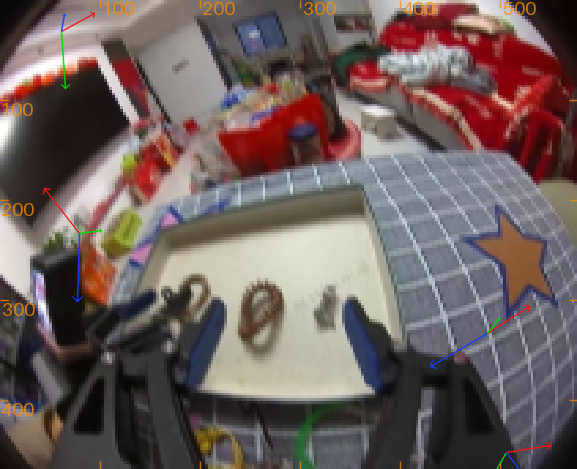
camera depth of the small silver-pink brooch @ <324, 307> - 19.1 centimetres
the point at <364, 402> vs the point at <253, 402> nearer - the point at <364, 402>
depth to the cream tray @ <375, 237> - 20.3 centimetres
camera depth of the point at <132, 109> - 215.0 centimetres
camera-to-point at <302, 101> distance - 57.9 centimetres
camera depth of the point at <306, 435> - 12.4 centimetres
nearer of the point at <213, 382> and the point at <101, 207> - the point at <213, 382>
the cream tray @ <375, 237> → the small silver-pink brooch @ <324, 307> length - 8.2 centimetres
